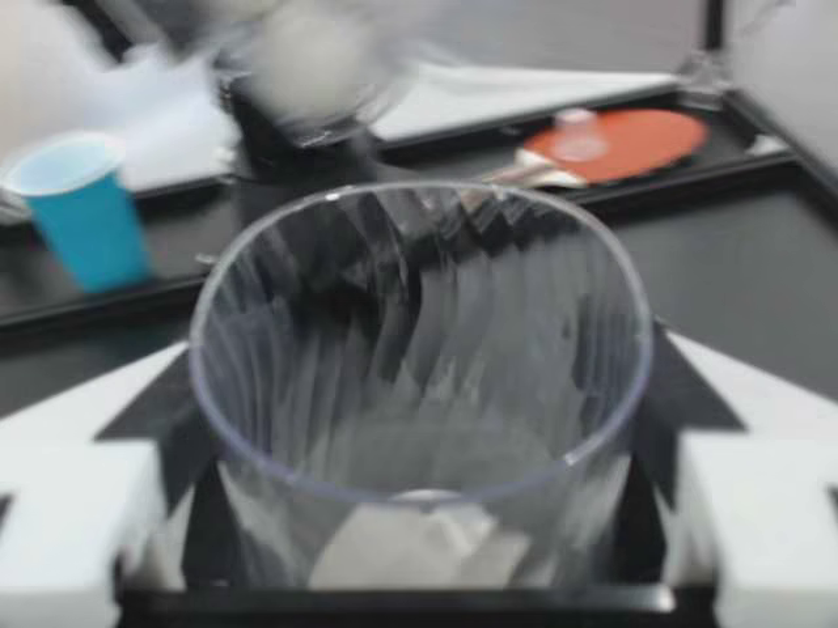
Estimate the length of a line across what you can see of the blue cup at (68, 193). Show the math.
True size ≈ 13.5 cm
Endpoints: (55, 137), (91, 293)
Apparent size = √((91 - 55)² + (293 - 137)²) = 160 px
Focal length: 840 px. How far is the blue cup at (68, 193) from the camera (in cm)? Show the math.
Distance = focal length · true size / apparent size = 840 · 13.5 / 160 = 70.9 cm
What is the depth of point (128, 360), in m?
0.64
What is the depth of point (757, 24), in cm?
83.9
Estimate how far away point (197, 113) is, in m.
1.00
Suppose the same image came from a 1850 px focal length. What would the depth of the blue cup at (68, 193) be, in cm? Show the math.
Distance = focal length · true size / apparent size = 1850 · 13.5 / 160 = 156.1 cm
